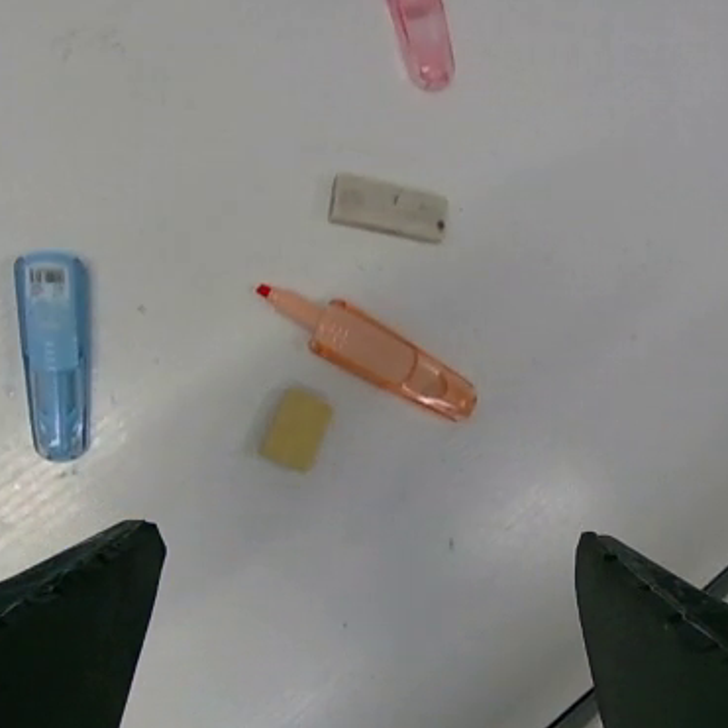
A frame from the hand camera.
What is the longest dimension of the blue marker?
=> 8.5 centimetres
